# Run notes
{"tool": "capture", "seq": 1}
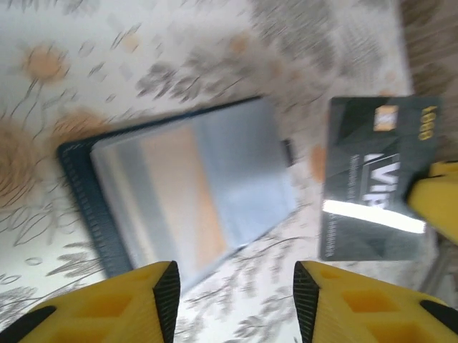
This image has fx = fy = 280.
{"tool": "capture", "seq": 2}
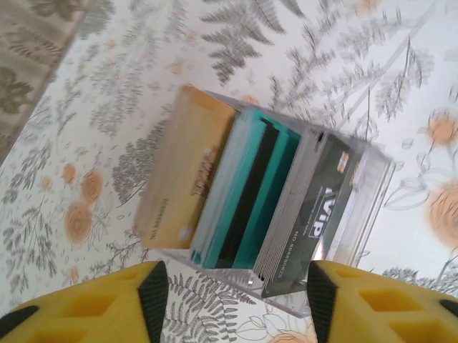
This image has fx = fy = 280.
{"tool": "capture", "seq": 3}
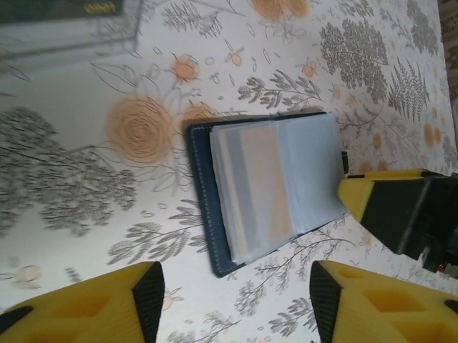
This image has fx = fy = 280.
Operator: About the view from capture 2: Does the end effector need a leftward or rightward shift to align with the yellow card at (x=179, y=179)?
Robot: Left
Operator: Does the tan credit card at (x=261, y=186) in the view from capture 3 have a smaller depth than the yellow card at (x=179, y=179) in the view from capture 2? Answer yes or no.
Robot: No
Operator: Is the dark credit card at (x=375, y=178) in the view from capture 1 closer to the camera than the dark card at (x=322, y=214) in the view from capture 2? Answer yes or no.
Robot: Yes
